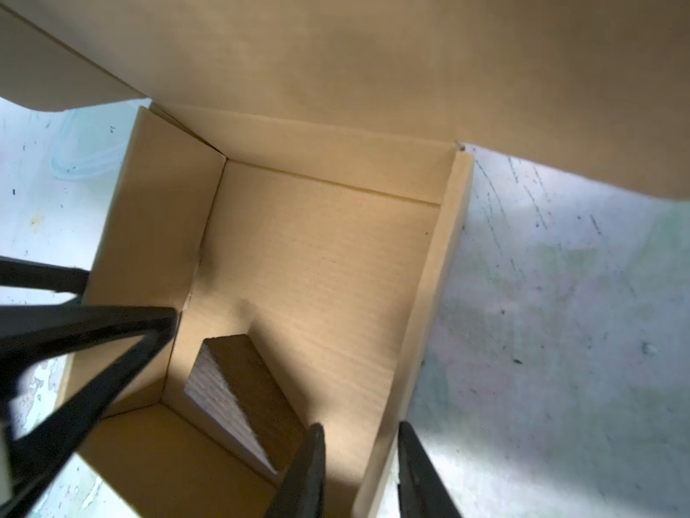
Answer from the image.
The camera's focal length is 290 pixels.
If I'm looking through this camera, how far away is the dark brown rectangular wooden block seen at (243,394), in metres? The estimated depth of the dark brown rectangular wooden block seen at (243,394) from the camera is 0.134 m.
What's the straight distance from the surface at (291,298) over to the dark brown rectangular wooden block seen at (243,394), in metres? Between the surface at (291,298) and the dark brown rectangular wooden block seen at (243,394), the distance is 0.048 m.
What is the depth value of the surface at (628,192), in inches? The surface at (628,192) is at a depth of 4.2 in.
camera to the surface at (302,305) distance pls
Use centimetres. The z-distance from the camera to the surface at (302,305) is 15.4 cm.
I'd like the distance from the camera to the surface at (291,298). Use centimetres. The camera sees the surface at (291,298) at a depth of 15.8 cm.
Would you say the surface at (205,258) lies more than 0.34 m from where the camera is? Nope.
